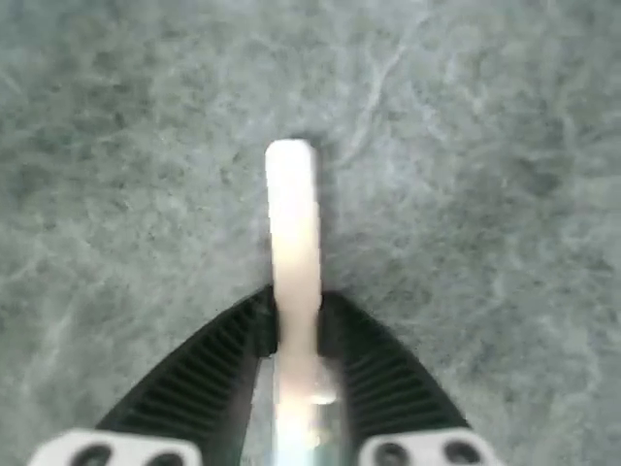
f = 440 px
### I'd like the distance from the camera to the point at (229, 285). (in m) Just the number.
0.121

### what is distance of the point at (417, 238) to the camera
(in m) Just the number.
0.120

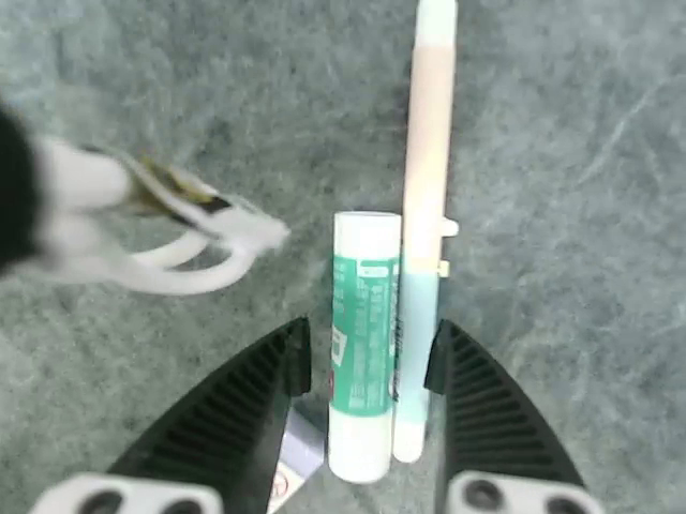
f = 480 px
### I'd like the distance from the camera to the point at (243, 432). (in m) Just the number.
0.093

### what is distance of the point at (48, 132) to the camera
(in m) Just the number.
0.151

